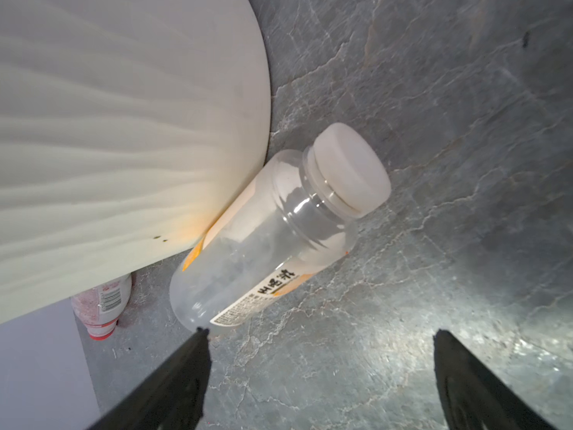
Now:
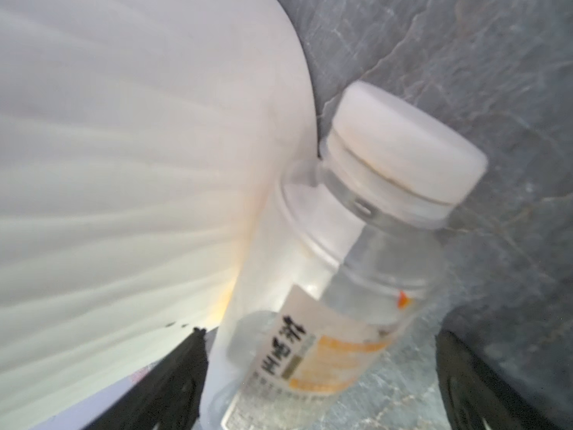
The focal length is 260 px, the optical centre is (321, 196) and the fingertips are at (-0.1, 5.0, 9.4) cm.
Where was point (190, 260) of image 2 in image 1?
[178, 191]
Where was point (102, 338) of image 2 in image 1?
[118, 237]
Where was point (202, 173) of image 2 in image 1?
[193, 132]
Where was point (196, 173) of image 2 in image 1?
[189, 132]
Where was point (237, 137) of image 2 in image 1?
[217, 109]
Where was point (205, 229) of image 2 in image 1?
[191, 171]
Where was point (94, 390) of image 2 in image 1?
[108, 277]
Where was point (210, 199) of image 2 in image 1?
[196, 151]
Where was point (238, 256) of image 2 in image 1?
[211, 194]
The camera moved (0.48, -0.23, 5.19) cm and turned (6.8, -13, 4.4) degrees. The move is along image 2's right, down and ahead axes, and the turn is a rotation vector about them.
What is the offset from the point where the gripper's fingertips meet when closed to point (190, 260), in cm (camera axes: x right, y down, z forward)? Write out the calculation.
Match in image 1: (178, 191)
Lens distortion: small
Corrected for the turn = (178, 191) rotated by (-6.8, 13, -4.4) degrees = (248, 229)
Shift in x = 248 - 190 = 58 px
Pixels from centre = 248 - 321 = -73 px
Depth = (focal length * move right - pixels from centre * move ahead) / shift = (260 * 0.48 - (-73) * 5.19) / 58 = (124.8 - (-378.87)) / 58 = 503.67 / 58 = 8.7 cm
Right of the camera = (x - centre x) * depth / focal length = (190 - 321) * 8.7 / 260 = -4.4 cm
Down from the camera = (y - centre y) * depth / focal length = (260 - 196) * 8.7 / 260 = 2.1 cm
From the fingertips = (right, down, depth) - fingertips = (-4.4, 2.1, 8.7) - (-0.1, 5.0, 9.4) = (-4.3, -2.9, -0.7) cm
Would the fingertips close on that exact spot? no
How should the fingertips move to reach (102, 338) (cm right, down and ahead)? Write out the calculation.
Match in image 1: (118, 237)
Lens distortion: small
Corrected for the turn = (118, 237) rotated by (-6.8, 13, -4.4) degrees = (200, 274)
Shift in x = 200 - 102 = 98 px
Pixels from centre = 200 - 321 = -121 px
Depth = (focal length * move right - pixels from centre * move ahead) / shift = (260 * 0.48 - (-121) * 5.19) / 98 = (124.8 - (-627.99)) / 98 = 752.79 / 98 = 7.7 cm
Right of the camera ~ -6.5 cm
Down from the camera ~ 3.9 cm
From the fingertips = (right, down, depth) - fingertips = (-6.5, 3.9, 7.7) - (-0.1, 5.0, 9.4) = (-6.4, -1.1, -1.7) cm
Would the fingertips close on that exact spot? no
